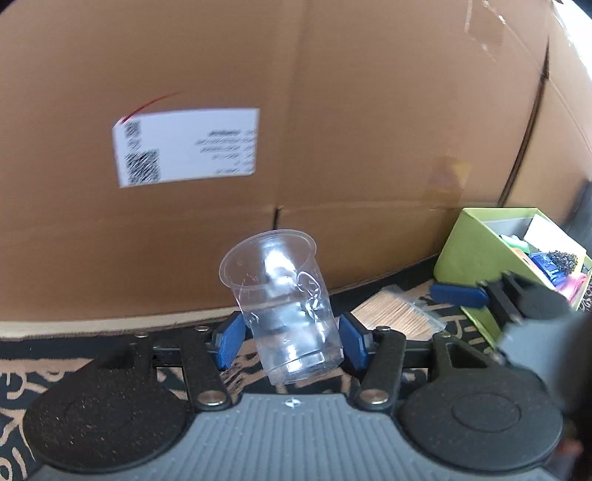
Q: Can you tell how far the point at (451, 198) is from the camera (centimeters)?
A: 24.8 centimeters
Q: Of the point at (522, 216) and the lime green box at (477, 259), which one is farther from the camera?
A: the point at (522, 216)
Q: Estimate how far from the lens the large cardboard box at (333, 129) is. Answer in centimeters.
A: 16.1 centimeters
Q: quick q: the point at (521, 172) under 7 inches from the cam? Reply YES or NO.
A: NO
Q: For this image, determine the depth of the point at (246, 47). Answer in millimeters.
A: 113 millimeters
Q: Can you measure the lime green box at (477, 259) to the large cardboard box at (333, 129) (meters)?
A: 0.195 meters
